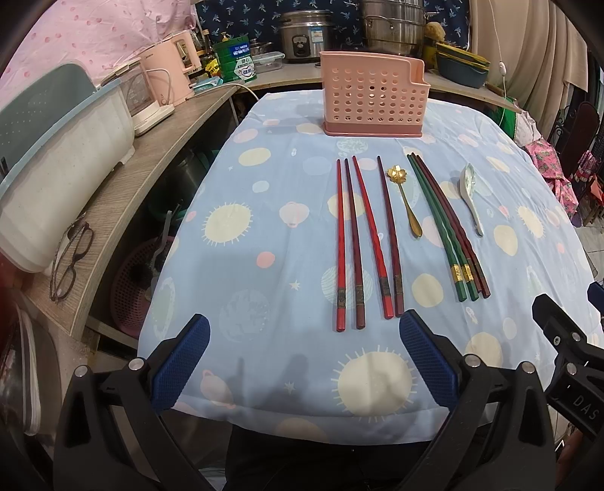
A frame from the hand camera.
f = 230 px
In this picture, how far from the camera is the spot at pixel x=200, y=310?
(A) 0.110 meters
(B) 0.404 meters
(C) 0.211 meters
(C) 0.211 meters
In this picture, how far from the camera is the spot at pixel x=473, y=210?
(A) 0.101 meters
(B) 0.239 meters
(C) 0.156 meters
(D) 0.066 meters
(B) 0.239 meters
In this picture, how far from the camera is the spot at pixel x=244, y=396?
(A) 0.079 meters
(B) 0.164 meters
(B) 0.164 meters
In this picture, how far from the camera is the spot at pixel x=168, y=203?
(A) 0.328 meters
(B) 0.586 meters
(B) 0.586 meters
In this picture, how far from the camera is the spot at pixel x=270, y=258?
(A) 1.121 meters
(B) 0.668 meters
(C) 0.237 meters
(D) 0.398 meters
(C) 0.237 meters
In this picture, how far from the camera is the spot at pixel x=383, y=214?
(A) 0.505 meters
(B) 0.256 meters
(B) 0.256 meters
